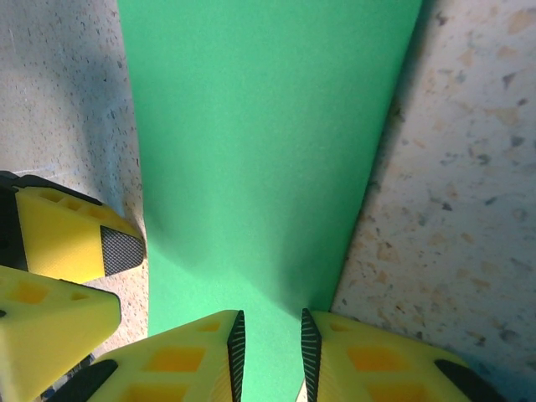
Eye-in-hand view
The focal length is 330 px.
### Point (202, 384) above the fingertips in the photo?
No.

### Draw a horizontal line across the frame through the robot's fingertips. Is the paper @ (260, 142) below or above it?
The paper @ (260, 142) appears above the robot's fingertips in the frame.

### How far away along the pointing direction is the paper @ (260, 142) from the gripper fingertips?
Something like 2.0 centimetres.

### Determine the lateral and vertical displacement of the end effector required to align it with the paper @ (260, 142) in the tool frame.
The gripper should go 0.4 centimetres to the left and 4.7 centimetres up.

